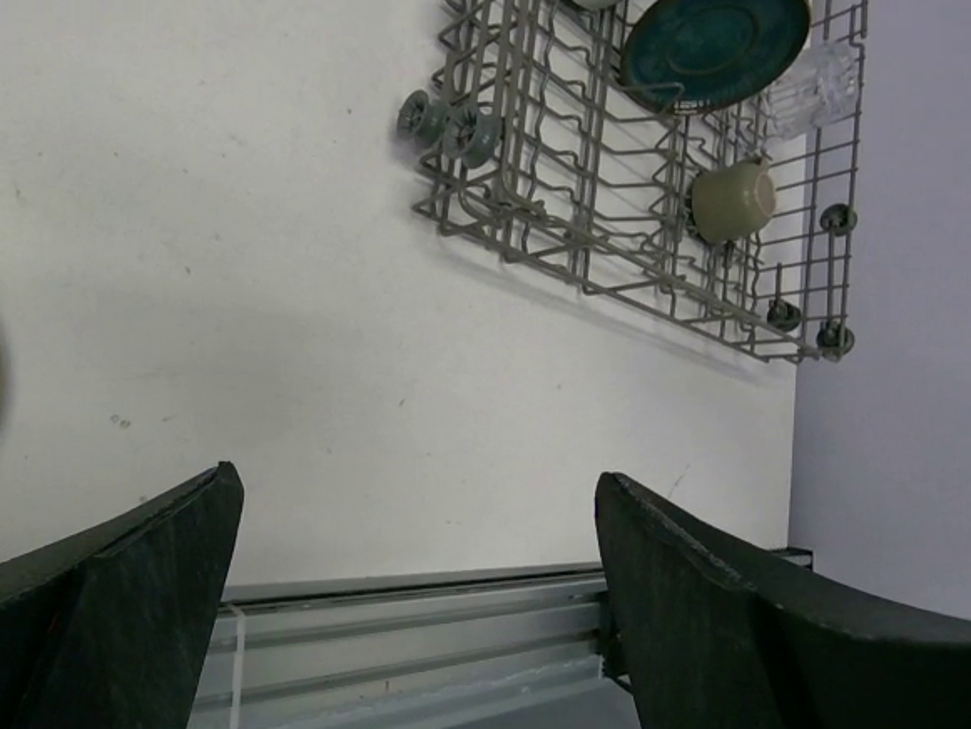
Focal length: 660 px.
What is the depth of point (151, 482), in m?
0.325
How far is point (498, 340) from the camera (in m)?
0.468
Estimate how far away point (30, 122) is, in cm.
29.3
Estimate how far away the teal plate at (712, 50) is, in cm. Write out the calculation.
Real size ≈ 14.2 cm
Edge pixels: (620, 56), (798, 56)
Apparent size = 798 − 620 = 178 px
Depth = focal length × real size / apparent size = 660 × 14.2 / 178 = 52.7 cm
